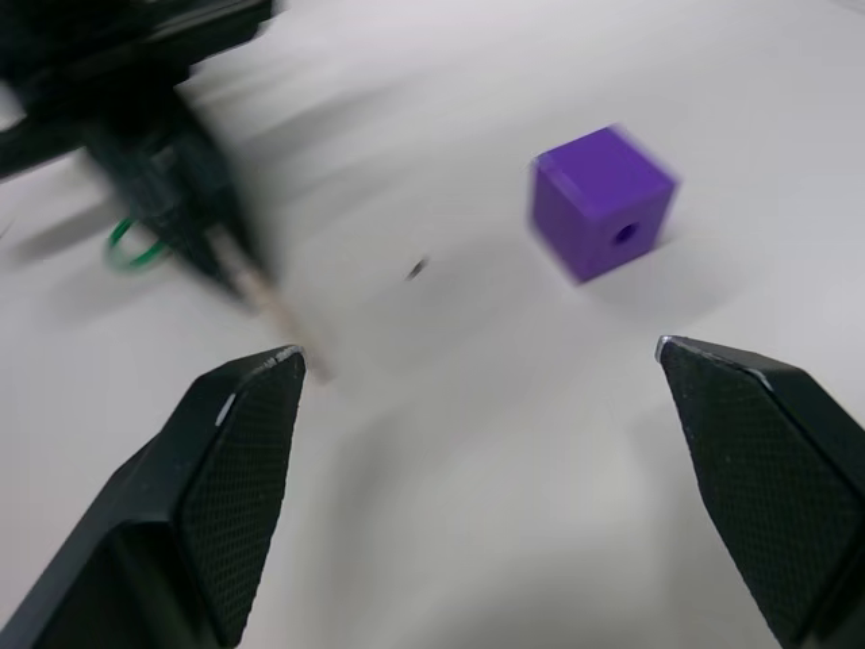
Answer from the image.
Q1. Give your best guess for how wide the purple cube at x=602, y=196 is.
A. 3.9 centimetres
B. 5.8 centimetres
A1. A.

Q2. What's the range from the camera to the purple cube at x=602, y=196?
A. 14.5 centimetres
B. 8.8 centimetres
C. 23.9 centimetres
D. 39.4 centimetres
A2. A.

